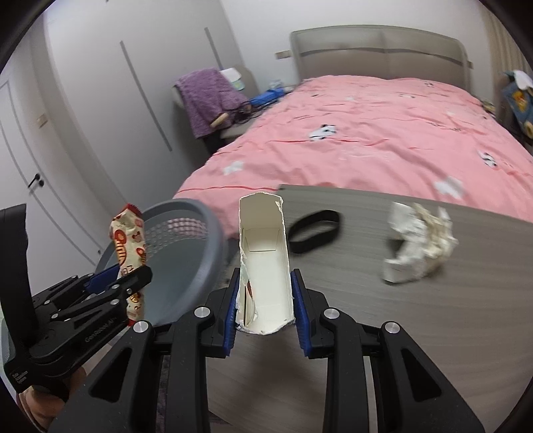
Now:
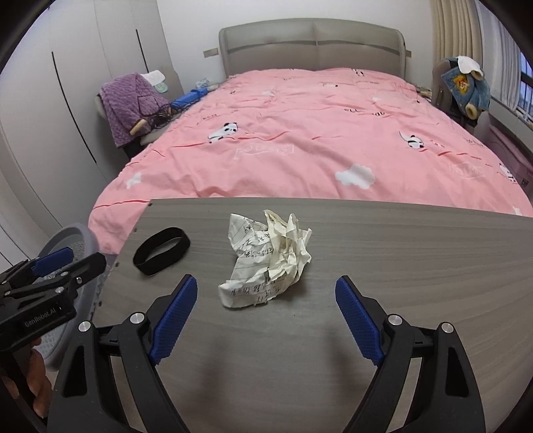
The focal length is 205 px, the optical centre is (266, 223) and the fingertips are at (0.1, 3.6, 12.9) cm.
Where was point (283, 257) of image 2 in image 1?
[436, 242]
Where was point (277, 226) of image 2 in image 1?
[431, 216]
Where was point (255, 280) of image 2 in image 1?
[419, 257]
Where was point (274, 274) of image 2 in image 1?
[434, 253]
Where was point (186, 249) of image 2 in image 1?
[337, 231]
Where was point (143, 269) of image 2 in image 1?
[293, 247]
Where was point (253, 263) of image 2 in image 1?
[419, 243]
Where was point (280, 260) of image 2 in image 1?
[433, 243]
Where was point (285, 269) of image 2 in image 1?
[441, 250]
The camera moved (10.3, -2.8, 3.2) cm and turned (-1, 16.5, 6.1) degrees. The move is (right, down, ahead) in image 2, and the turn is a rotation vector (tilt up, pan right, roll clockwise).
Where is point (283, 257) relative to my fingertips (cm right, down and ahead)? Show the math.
Match in image 1: (436, 242)
Lens distortion: too large to triangulate
Estimated depth ≈ 14.9 cm
Right of the camera = (x − centre x) × depth / focal length = (283 − 266) × 14.9 / 205 = 1.2 cm
Down from the camera = (y − centre y) × depth / focal length = (257 − 223) × 14.9 / 205 = 2.5 cm
Offset = (right, down, depth) − fingertips = (1.2, 2.5, 14.9) − (0.1, 3.6, 12.9) = (1.1, -1.1, 2.0) cm
If I closed now, would that point be between the fingertips? no
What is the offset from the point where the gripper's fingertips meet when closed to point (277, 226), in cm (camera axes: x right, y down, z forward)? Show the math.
Match in image 1: (431, 216)
Lens distortion: too large to triangulate
Estimated depth ≈ 16.3 cm
Right of the camera = (x − centre x) × depth / focal length = (277 − 266) × 16.3 / 205 = 0.9 cm
Down from the camera = (y − centre y) × depth / focal length = (226 − 223) × 16.3 / 205 = 0.2 cm
Offset = (right, down, depth) − fingertips = (0.9, 0.2, 16.3) − (0.1, 3.6, 12.9) = (0.8, -3.4, 3.4) cm
If I closed now, would that point be between the fingertips? no
